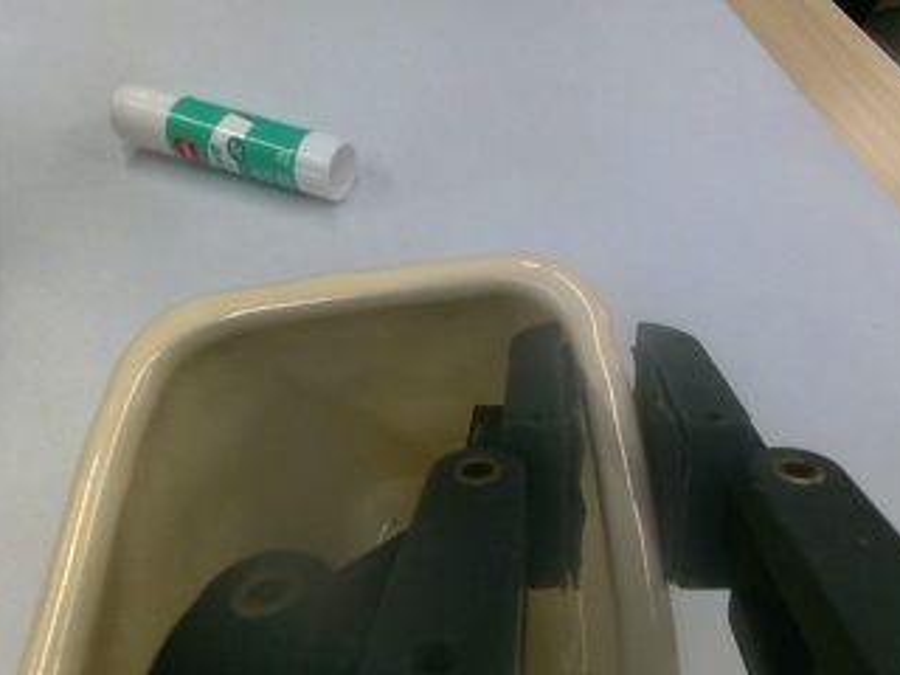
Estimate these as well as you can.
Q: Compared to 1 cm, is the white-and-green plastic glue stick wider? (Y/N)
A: Y
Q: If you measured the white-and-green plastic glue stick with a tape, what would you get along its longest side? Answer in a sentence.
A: The longest measurement of the white-and-green plastic glue stick is around 10.0 cm.
